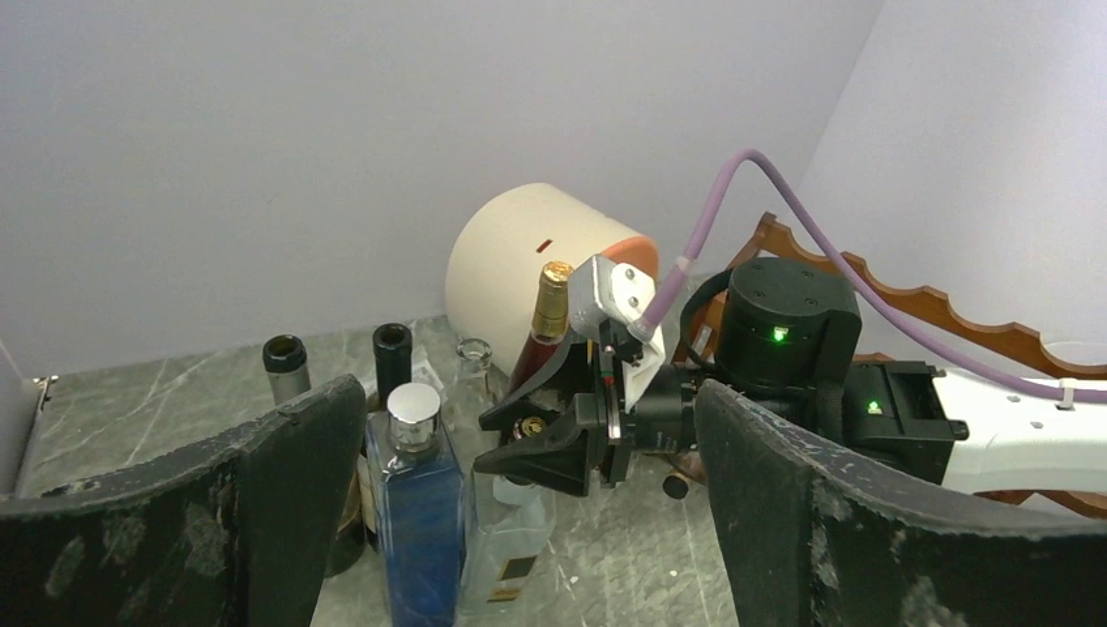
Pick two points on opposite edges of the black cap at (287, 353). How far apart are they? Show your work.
Actual size ~ 2.9 cm
Opposite edges: (263, 353), (306, 353)
Size in pixels = 306 - 263 = 43 px
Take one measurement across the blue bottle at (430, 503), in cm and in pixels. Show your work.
Actual size ~ 5.8 cm
Opposite edges: (376, 511), (460, 500)
Size in pixels = sqrt((460 - 376)**2 + (511 - 500)**2) = 85 px
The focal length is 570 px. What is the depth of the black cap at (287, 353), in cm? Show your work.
Depth = focal length * actual size / size in pixels = 570 * 2.9 / 43 = 38.4 cm
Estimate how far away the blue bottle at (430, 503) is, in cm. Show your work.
Depth = focal length * actual size / size in pixels = 570 * 5.8 / 85 = 38.9 cm
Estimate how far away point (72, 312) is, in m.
0.669
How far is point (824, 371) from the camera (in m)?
0.317
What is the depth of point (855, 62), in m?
0.899
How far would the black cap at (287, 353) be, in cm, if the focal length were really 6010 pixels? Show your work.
Depth = focal length * actual size / size in pixels = 6010 * 2.9 / 43 = 405.3 cm
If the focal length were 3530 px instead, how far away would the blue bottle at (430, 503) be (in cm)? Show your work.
Depth = focal length * actual size / size in pixels = 3530 * 5.8 / 85 = 240.9 cm
